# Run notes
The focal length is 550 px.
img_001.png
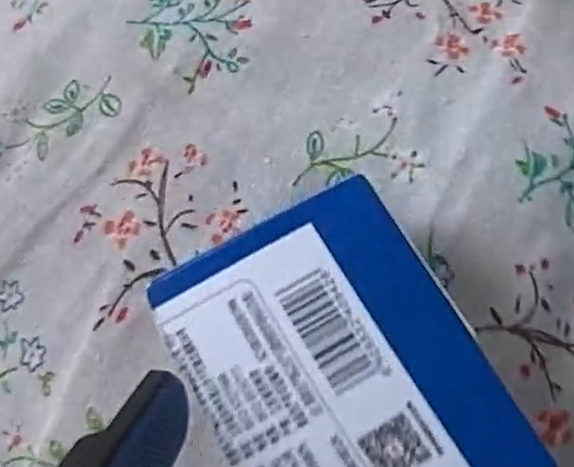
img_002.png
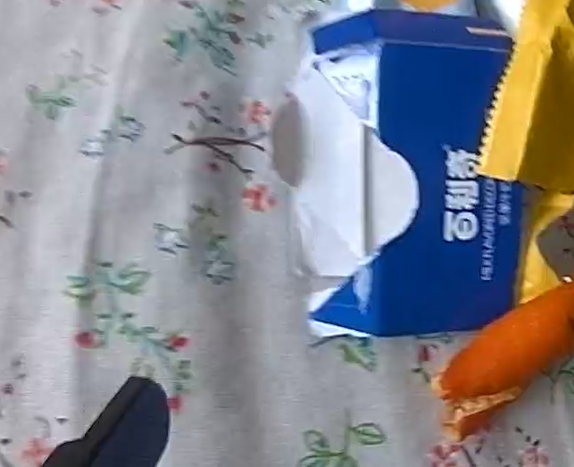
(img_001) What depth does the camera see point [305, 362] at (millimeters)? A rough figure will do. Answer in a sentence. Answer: It's roughly 105 millimeters from the lens.
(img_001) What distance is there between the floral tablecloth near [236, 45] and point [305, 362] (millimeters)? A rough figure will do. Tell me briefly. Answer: Around 102 millimeters, point to point.
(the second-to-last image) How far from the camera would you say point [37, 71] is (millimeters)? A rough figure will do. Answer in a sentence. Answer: I'd estimate 166 millimeters.
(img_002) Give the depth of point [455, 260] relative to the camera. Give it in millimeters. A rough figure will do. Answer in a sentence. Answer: I'd estimate 161 millimeters.
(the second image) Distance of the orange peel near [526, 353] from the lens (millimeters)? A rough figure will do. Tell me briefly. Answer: Close to 147 millimeters.
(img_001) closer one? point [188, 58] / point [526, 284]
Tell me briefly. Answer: Should be point [526, 284].
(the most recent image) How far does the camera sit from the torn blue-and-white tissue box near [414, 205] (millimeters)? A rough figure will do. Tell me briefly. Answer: Somewhere near 158 millimeters.
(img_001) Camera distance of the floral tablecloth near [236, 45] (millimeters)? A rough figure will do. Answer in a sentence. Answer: The camera is 163 millimeters from the floral tablecloth near [236, 45].
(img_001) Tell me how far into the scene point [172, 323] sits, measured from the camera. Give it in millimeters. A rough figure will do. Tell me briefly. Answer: About 111 millimeters.
